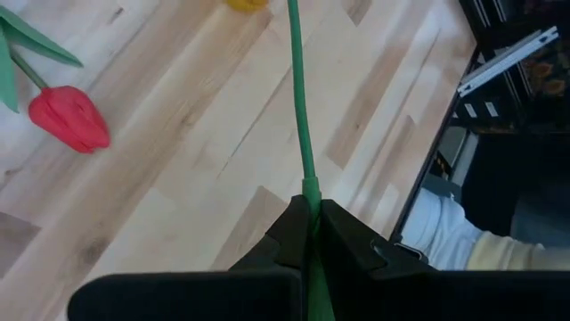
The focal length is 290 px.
The thin green stem at <309, 182> appears at a camera distance of 0.107 meters.
Point <534, 76> appears at a camera distance of 0.637 meters.
Checking point <388, 80> against point <29, 205>, the one with less depth is point <29, 205>.
The range from the camera to point <376, 119> is 0.388 meters.
